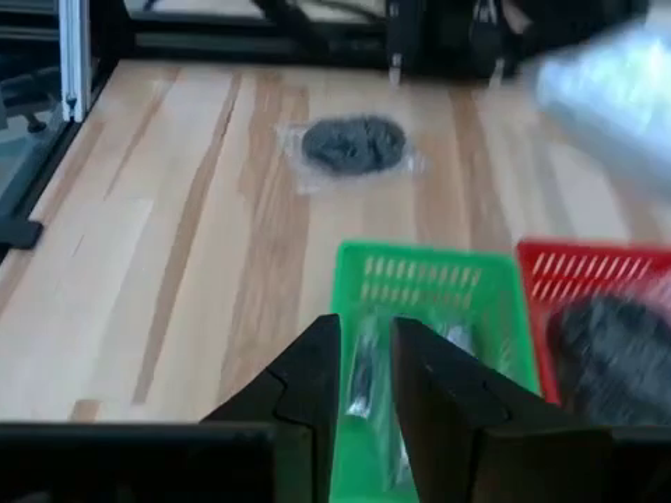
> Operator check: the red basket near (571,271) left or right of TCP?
Right
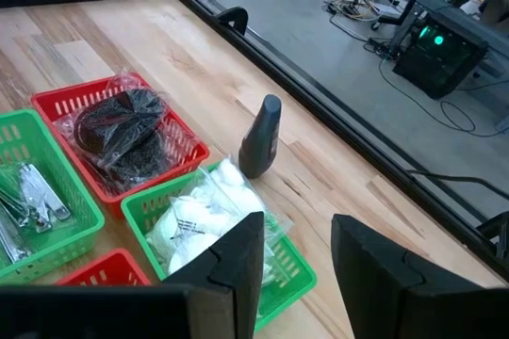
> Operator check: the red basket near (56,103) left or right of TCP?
Left
